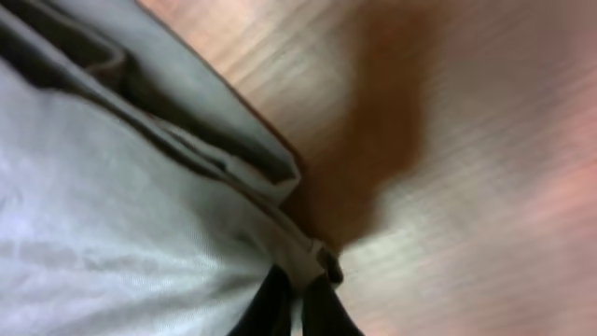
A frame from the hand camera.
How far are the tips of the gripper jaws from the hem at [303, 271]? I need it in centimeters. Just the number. 1.1
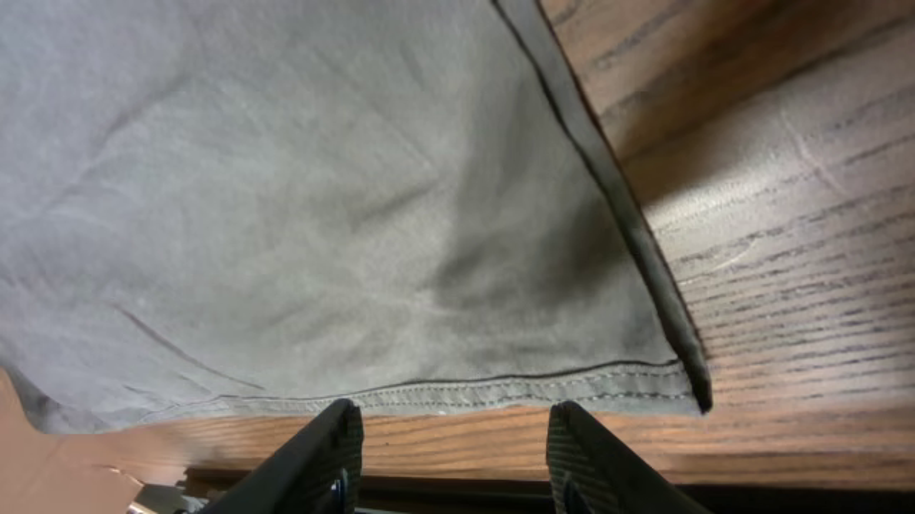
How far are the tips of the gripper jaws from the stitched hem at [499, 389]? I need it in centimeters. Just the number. 6.6
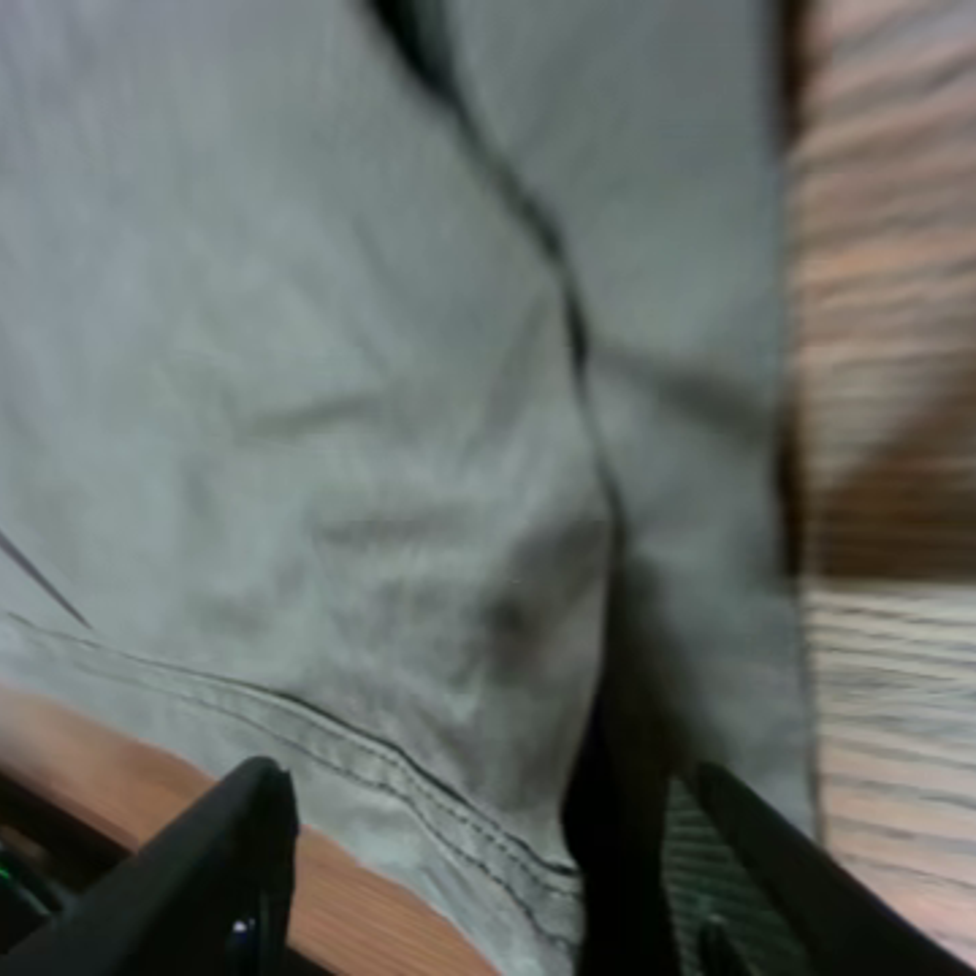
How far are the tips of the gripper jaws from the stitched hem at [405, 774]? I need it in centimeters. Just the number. 10.2
